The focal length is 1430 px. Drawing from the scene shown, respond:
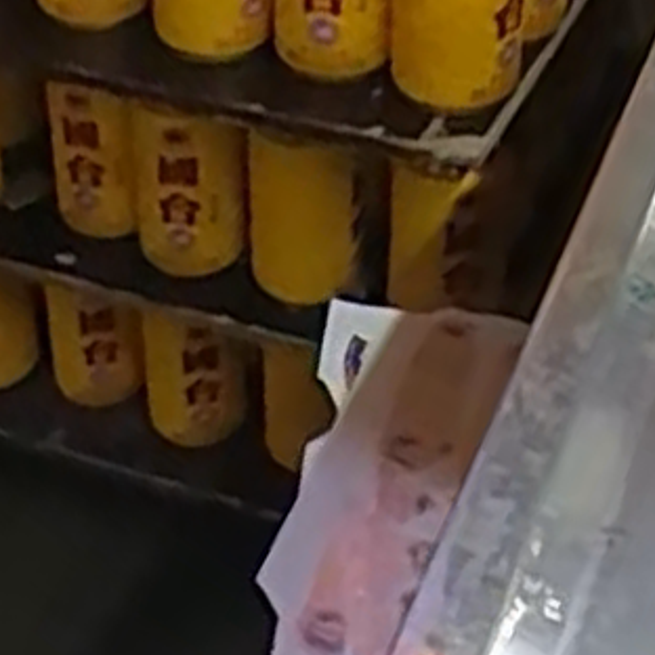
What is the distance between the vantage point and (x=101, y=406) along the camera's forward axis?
1.295 meters

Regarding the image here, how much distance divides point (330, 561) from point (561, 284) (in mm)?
290

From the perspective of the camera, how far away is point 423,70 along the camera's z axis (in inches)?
37.54

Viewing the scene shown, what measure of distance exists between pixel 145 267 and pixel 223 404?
0.143 meters

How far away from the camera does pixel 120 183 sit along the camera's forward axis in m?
1.138

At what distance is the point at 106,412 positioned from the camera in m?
1.297

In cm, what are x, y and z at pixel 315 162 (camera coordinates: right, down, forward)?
(-0.9, -12.8, 110.4)

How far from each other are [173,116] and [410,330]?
0.298 metres

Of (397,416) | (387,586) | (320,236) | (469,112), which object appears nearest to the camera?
(387,586)

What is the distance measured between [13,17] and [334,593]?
55.5cm

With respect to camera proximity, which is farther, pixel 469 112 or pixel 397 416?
pixel 469 112

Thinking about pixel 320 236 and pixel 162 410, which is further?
pixel 162 410

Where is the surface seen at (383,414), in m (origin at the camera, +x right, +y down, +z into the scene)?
(0.032, 0.049, 0.828)

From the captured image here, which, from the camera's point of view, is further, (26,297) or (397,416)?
(26,297)

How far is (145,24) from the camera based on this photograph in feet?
3.362

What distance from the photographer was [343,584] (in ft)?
2.429

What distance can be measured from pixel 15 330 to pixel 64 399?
0.249 feet

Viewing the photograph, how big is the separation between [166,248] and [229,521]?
0.256 meters

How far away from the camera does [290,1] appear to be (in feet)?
3.184

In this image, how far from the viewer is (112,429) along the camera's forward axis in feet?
4.257

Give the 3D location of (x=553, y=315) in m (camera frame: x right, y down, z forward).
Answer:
(0.078, -0.004, 0.495)

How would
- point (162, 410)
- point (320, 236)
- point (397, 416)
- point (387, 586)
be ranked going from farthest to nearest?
point (162, 410) > point (320, 236) > point (397, 416) > point (387, 586)

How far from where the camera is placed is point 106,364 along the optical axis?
128.8 centimetres
